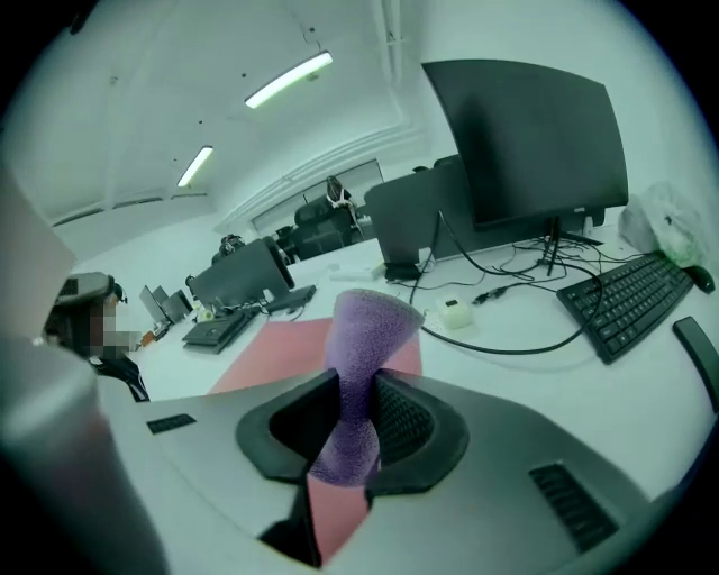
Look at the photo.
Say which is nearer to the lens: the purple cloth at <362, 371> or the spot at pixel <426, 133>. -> purple cloth at <362, 371>
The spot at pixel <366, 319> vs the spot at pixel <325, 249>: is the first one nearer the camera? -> yes
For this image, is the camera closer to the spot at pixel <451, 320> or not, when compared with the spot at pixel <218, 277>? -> yes
